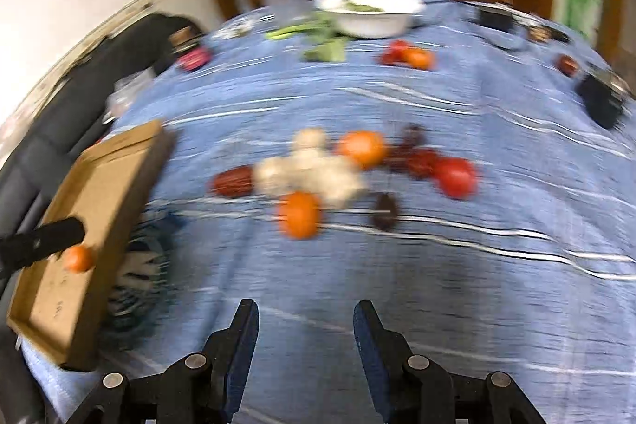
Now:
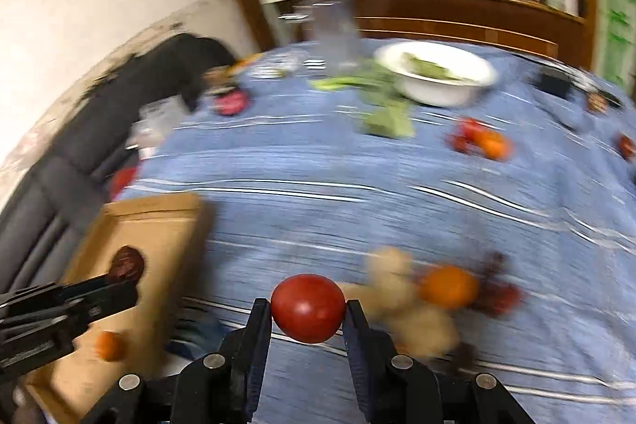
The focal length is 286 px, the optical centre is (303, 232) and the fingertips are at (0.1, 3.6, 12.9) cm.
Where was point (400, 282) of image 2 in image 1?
[318, 152]
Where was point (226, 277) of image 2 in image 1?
[179, 180]
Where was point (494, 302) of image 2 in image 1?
[414, 163]
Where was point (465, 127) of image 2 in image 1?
[394, 48]
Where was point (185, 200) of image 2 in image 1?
[150, 129]
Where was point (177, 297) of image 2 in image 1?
[138, 207]
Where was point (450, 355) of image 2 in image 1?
[371, 209]
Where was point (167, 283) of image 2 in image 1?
[131, 199]
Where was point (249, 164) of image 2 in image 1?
[206, 98]
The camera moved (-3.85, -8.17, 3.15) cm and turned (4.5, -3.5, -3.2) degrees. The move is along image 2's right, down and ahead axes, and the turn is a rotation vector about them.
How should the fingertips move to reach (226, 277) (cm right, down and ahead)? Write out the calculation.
In image 1: (179, 180)
Lens distortion: too large to triangulate
Depth by eye ≈ 25.5 cm
Right of the camera ≈ -7.2 cm
Down from the camera ≈ 4.2 cm
Offset = (right, down, depth) - fingertips = (-7.2, 4.2, 25.5) - (0.1, 3.6, 12.9) = (-7.3, 0.6, 12.6) cm
Would closing now pinch that exact spot? no
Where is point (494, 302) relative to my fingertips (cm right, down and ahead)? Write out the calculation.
In image 1: (414, 163)
Lens distortion: too large to triangulate
Depth by eye ≈ 16.3 cm
Right of the camera ≈ 13.4 cm
Down from the camera ≈ 4.9 cm
Offset = (right, down, depth) - fingertips = (13.4, 4.9, 16.3) - (0.1, 3.6, 12.9) = (13.3, 1.3, 3.4) cm
Would closing now pinch that exact spot? no
